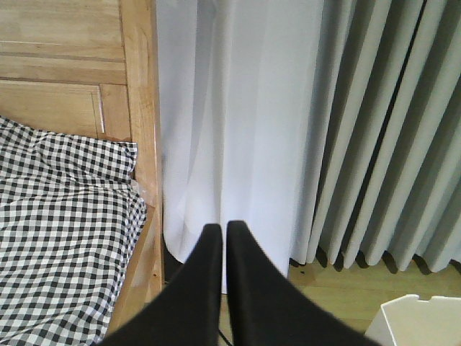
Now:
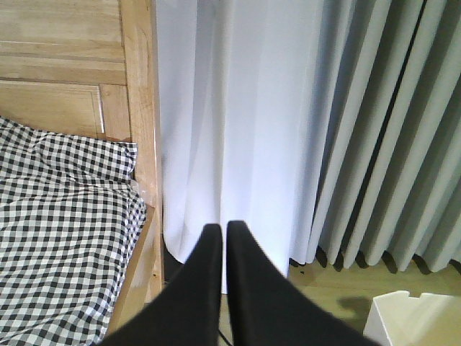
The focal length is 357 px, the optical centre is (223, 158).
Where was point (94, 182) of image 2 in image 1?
[94, 181]
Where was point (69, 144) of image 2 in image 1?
[69, 144]
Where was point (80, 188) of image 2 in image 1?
[80, 188]
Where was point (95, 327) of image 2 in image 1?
[95, 327]
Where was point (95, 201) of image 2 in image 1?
[95, 201]
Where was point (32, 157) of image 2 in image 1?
[33, 157]
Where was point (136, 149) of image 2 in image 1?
[136, 149]
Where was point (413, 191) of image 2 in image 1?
[413, 191]
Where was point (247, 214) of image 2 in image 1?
[247, 214]
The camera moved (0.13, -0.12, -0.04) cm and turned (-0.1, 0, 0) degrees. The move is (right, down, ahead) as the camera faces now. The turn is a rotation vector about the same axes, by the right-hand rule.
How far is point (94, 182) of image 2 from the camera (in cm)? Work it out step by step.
In image 1: (94, 181)
Lens distortion: small
Without the rotation = (94, 181) rotated by (0.1, 0, 0) degrees = (94, 180)
Parallax in y = 180 − 182 = -2 px, too small to triangulate
Estimated depth ≈ 84.6 cm
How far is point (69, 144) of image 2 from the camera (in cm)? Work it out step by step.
In image 1: (69, 144)
Lens distortion: small
Without the rotation = (69, 144) rotated by (0.1, 0, 0) degrees = (69, 143)
Parallax in y = 143 − 144 = -1 px, too small to triangulate
Estimated depth ≈ 86.3 cm
